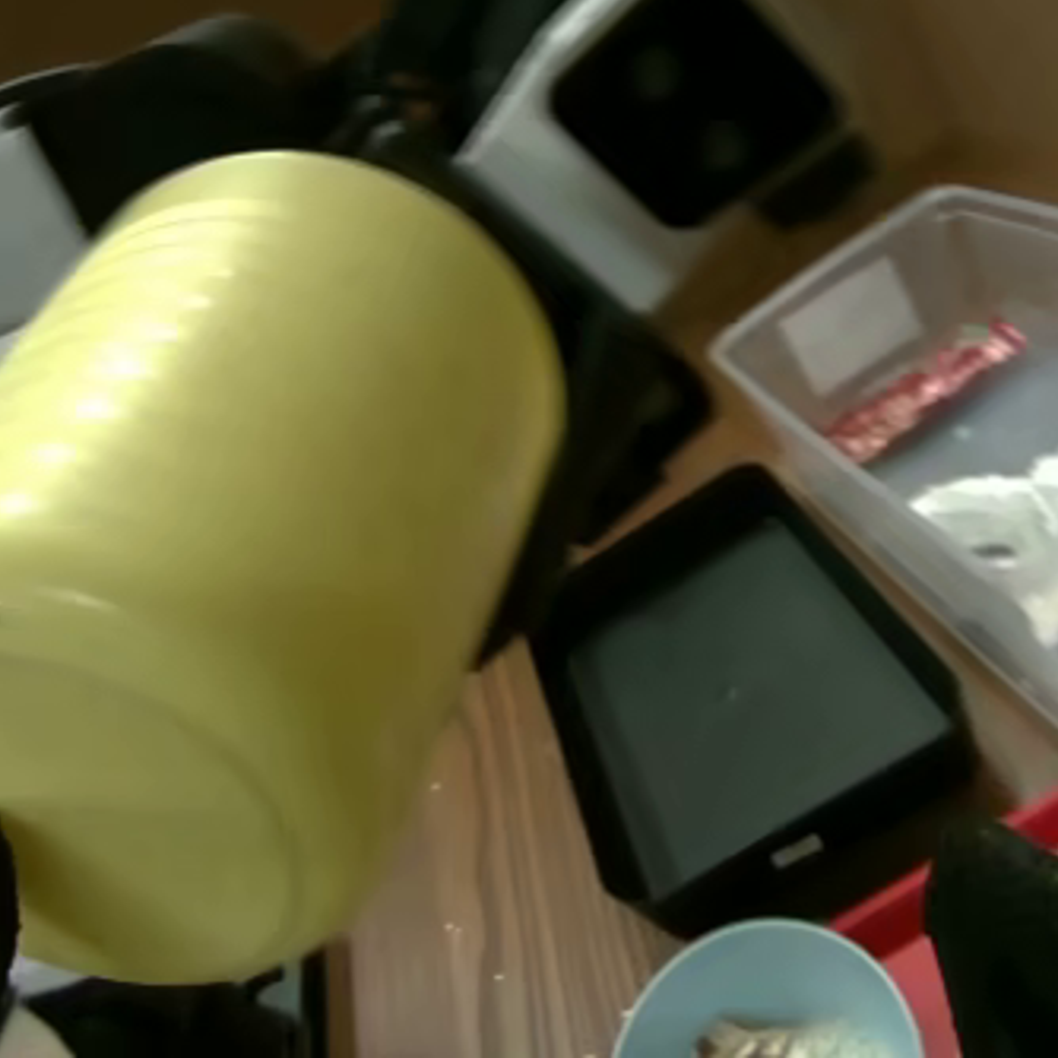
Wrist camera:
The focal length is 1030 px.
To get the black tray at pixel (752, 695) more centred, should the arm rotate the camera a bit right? Yes
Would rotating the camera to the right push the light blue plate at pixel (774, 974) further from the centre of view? No
